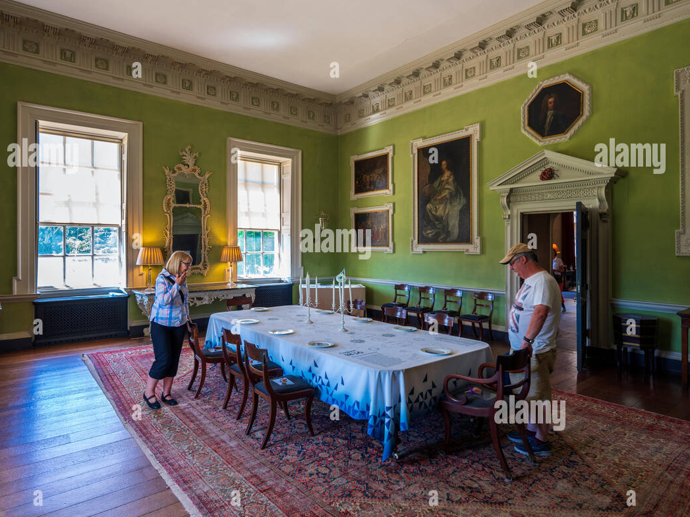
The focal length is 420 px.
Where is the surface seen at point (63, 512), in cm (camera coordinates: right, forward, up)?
(-178, 254, -160)

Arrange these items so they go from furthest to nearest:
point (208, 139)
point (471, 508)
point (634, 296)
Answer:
point (208, 139) → point (634, 296) → point (471, 508)

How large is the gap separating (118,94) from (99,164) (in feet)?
4.53

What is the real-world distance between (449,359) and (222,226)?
703 cm

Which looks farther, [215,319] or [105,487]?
[215,319]

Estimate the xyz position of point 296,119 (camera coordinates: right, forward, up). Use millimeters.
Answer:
(-1234, 10588, 3483)

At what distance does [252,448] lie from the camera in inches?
135

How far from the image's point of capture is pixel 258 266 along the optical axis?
33.6 ft

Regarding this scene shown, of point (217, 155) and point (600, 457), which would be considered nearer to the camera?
point (600, 457)

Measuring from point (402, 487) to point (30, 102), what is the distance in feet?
27.2

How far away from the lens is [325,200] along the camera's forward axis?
11.2 m

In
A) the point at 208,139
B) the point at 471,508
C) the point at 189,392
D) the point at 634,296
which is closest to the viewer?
the point at 471,508

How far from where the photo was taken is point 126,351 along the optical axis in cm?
669

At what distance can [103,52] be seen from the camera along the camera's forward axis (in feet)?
25.6

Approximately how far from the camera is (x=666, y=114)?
19.5 feet

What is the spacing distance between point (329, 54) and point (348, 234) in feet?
14.2

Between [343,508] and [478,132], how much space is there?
7329 mm

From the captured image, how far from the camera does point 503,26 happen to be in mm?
7500

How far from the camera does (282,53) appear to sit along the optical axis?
338 inches

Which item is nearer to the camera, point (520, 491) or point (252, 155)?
point (520, 491)

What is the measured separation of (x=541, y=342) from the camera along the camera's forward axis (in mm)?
3433

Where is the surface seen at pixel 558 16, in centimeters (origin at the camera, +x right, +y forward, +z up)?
(343, 696, 390)

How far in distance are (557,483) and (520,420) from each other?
47cm
